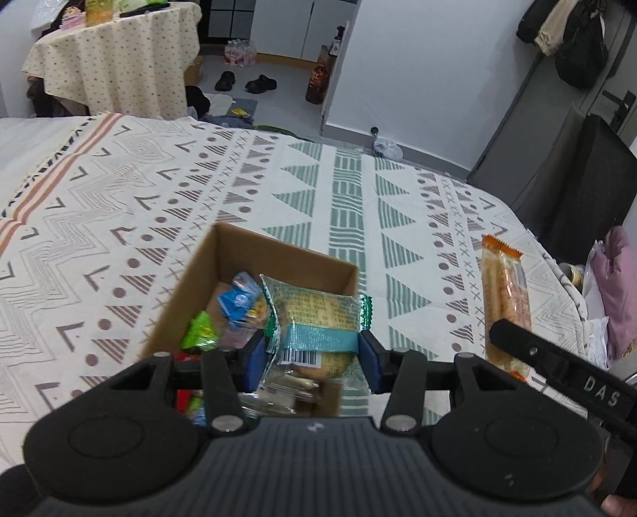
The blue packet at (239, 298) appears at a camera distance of 302 millimetres.
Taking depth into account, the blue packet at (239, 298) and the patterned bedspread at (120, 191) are 322 millimetres apart.
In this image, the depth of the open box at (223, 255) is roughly 313 millimetres.
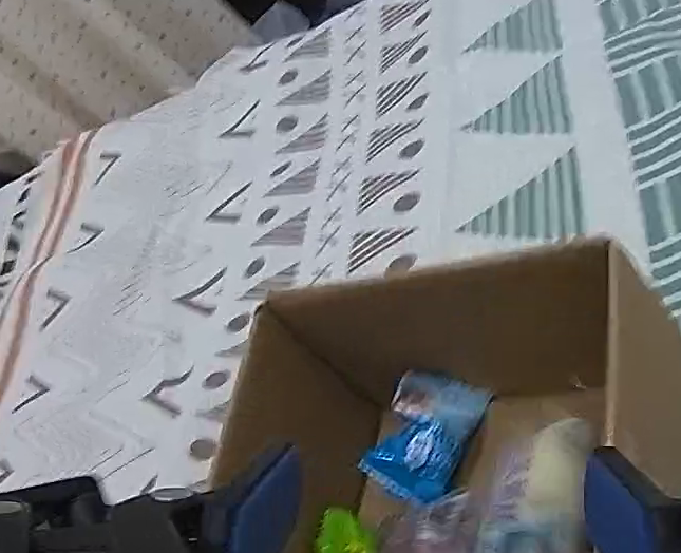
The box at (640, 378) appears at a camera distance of 228 millimetres.
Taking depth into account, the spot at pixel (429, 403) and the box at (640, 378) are 114 millimetres apart.
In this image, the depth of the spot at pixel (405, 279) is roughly 286 millimetres.
